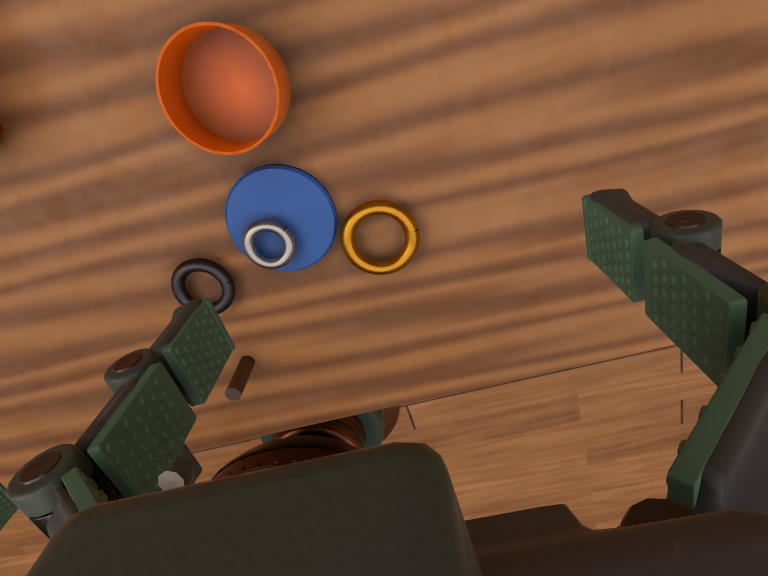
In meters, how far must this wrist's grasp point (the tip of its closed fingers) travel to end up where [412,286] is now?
0.39

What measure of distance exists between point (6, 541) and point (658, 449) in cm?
295.1

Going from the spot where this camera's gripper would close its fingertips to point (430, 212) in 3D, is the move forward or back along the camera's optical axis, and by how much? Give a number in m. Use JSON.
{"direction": "forward", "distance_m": 0.343}

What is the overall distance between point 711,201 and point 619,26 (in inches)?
8.54

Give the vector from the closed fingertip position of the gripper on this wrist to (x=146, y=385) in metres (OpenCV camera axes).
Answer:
(-0.071, 0.032, -0.040)

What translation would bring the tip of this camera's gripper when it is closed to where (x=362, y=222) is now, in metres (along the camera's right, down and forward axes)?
(-0.028, -0.070, 0.349)

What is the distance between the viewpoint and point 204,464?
1932mm

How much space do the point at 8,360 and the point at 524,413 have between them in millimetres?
1608

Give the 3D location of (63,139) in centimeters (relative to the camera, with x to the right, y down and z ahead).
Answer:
(-33.3, -15.4, 48.2)

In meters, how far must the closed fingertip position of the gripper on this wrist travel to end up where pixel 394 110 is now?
0.34

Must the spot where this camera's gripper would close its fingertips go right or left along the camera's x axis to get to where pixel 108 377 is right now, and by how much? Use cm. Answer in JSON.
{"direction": "left", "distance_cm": 8.6}

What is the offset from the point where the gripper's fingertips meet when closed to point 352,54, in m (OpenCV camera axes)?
(-0.034, -0.219, 0.270)

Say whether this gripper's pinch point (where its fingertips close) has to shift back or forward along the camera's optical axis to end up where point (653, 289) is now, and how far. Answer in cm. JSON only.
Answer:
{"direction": "back", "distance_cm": 5.1}

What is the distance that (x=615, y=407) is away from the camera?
5.788ft

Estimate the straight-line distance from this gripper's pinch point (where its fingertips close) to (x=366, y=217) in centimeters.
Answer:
34.0

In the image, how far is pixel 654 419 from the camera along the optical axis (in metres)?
1.79

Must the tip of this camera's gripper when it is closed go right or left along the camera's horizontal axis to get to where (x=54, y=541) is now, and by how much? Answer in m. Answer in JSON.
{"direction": "left", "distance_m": 0.028}

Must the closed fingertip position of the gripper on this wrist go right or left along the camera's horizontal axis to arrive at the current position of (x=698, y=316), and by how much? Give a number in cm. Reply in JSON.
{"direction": "right", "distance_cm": 6.7}

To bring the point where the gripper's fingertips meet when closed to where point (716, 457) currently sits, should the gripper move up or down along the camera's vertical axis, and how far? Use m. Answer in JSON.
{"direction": "down", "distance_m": 0.028}

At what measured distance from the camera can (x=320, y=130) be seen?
0.48 m
